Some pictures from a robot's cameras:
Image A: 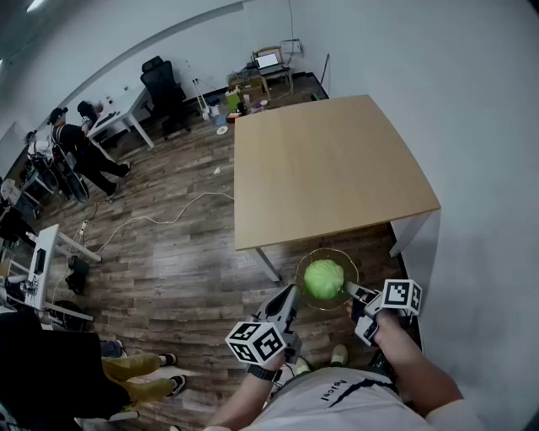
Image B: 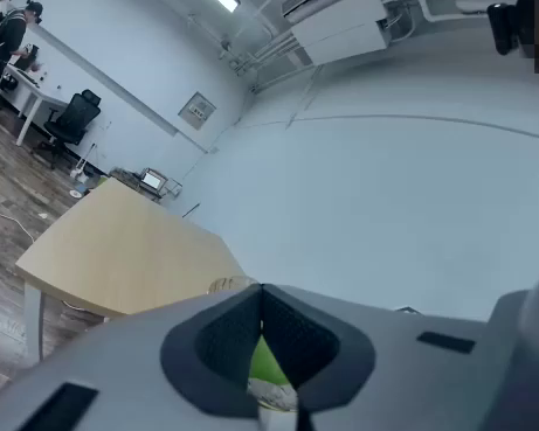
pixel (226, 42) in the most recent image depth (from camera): 6 feet
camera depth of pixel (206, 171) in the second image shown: 9 feet
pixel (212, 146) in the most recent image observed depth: 10 feet
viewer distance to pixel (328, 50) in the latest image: 4 feet
